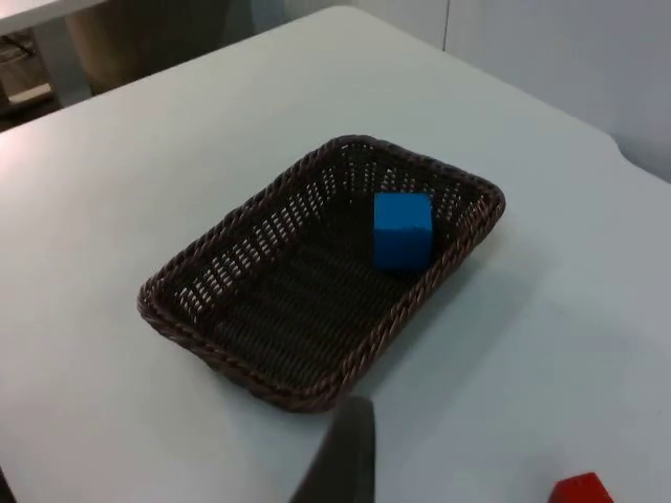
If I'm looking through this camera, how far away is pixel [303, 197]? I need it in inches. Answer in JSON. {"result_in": 24.1}
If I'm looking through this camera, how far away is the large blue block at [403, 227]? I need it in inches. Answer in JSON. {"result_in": 21.3}
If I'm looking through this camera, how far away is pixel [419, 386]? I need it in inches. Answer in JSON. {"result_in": 20.0}
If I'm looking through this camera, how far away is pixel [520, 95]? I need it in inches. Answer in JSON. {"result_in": 31.8}
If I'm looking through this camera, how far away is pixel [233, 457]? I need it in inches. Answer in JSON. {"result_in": 18.4}
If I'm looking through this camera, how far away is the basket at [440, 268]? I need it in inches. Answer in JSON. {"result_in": 19.8}
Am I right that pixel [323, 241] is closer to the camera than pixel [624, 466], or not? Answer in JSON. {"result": false}
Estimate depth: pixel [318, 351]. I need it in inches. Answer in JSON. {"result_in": 20.6}
